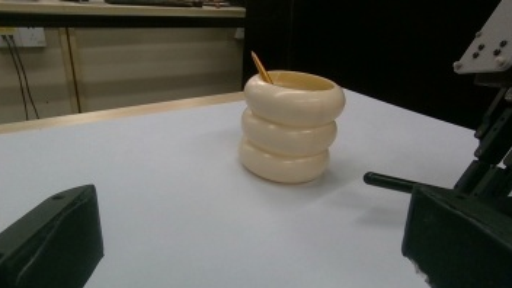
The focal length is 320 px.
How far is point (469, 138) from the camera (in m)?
0.489
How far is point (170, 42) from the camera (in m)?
1.611
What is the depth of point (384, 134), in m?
0.478
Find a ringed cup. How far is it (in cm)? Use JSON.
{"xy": [288, 127], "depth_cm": 30.5}
